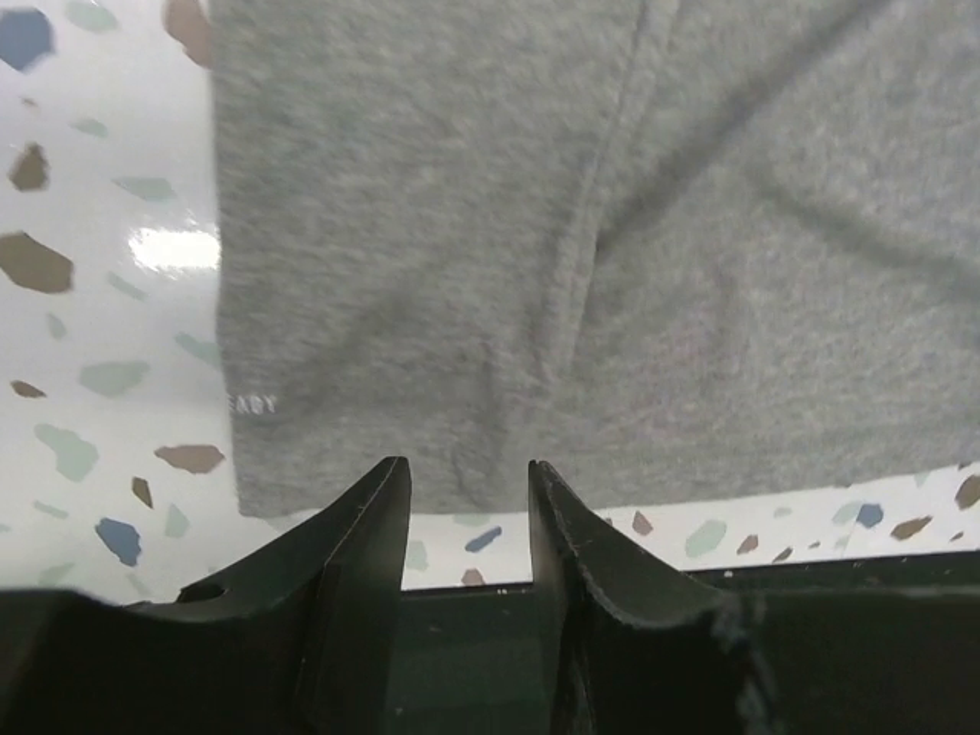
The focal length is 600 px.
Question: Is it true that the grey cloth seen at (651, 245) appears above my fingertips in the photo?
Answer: Yes.

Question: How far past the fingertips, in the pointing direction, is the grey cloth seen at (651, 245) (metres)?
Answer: 0.077 m.

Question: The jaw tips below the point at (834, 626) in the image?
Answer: No.

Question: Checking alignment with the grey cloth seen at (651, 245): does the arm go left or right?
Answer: Right.

